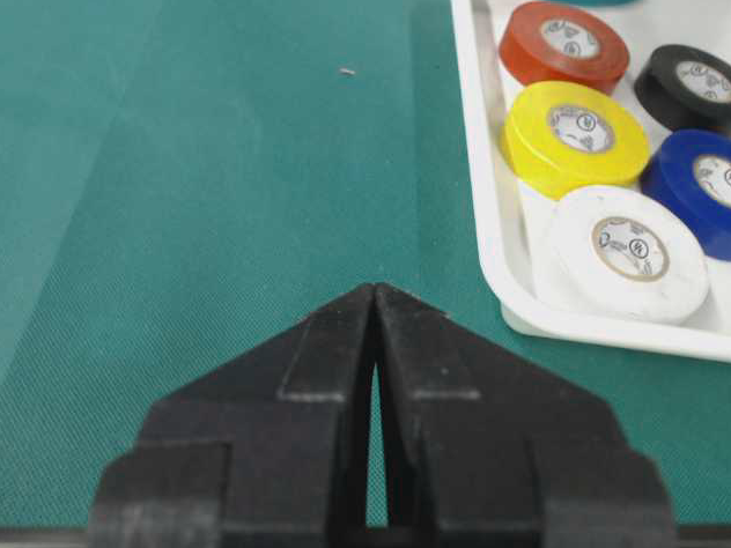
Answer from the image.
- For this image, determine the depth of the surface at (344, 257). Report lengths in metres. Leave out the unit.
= 0.262
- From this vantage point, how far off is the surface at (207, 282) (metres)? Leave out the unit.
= 0.245
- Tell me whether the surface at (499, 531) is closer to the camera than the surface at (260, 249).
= Yes
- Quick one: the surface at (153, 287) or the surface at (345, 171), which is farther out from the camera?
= surface at (345, 171)
